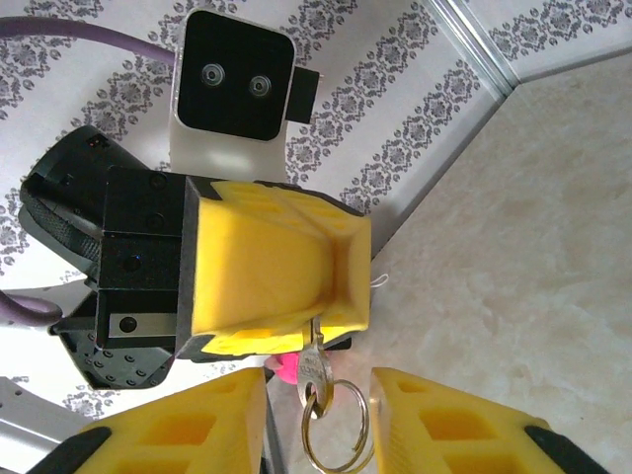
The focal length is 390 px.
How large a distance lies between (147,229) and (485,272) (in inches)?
15.92

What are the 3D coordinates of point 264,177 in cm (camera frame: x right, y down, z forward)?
(-2.3, -2.9, 17.6)

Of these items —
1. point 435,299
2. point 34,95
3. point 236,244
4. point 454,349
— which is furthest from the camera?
point 34,95

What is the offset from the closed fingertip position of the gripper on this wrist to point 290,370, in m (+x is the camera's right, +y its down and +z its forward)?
(-0.036, 0.144, 0.445)

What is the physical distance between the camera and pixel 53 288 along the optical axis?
303 mm

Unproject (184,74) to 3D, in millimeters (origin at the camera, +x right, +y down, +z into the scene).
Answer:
(-48, -60, 140)

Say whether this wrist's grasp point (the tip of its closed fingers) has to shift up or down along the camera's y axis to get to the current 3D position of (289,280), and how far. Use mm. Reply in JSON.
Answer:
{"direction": "up", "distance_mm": 27}

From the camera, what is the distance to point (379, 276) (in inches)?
24.40

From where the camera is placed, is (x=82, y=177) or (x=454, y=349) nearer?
(x=82, y=177)

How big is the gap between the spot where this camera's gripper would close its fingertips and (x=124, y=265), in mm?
88

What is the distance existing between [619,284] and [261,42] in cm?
34.1

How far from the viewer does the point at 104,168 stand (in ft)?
0.652

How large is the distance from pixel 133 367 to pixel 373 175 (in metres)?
0.574

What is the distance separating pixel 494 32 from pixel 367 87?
0.239 metres

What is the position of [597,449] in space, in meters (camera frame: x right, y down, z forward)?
(0.188, 0.139, 0.257)

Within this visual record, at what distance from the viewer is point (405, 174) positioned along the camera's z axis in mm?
744

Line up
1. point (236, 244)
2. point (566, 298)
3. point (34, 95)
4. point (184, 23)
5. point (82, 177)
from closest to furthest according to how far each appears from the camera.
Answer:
point (236, 244) < point (184, 23) < point (82, 177) < point (566, 298) < point (34, 95)

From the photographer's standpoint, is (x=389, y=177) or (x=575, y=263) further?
(x=389, y=177)

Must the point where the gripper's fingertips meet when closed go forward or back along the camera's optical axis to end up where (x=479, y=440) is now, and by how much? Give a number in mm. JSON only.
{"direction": "back", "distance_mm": 32}

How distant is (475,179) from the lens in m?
0.600

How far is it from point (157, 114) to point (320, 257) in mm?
578

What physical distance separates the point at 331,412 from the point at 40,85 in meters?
0.591

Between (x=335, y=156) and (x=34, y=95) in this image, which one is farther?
(x=335, y=156)

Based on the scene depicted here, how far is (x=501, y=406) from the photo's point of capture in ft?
0.233

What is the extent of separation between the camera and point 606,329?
0.994 ft

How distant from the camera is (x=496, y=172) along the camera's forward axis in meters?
0.569

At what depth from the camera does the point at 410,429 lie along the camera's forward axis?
0.210ft
